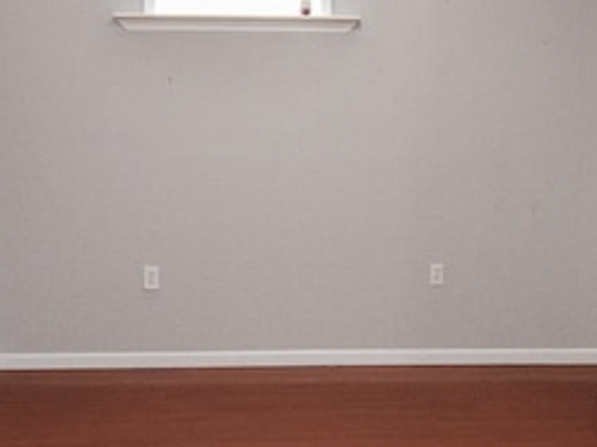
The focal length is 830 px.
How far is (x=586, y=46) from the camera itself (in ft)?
13.6

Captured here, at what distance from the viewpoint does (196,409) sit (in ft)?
12.7

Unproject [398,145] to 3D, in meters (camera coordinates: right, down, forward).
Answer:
(0.52, -0.41, 4.25)

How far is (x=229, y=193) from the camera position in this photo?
169 inches

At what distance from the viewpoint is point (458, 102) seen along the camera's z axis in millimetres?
4215

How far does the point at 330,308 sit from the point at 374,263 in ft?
1.09

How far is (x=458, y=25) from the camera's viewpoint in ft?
13.6

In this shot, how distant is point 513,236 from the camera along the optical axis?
4.33m

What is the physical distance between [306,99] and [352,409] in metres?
1.55

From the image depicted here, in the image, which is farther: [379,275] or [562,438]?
[379,275]

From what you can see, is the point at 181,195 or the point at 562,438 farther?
the point at 181,195

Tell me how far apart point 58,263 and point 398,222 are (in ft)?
5.81

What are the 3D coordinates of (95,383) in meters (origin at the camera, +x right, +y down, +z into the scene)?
(-1.01, 0.79, 4.23)

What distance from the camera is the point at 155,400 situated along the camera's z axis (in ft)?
13.1

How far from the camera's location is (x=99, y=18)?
13.6 feet

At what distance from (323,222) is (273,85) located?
29.8 inches

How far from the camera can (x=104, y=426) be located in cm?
370

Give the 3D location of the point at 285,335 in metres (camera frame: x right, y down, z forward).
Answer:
(-0.07, 0.58, 4.43)

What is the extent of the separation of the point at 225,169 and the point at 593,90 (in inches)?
76.5

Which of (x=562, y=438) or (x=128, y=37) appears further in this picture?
(x=128, y=37)

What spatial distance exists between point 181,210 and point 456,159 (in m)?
1.45
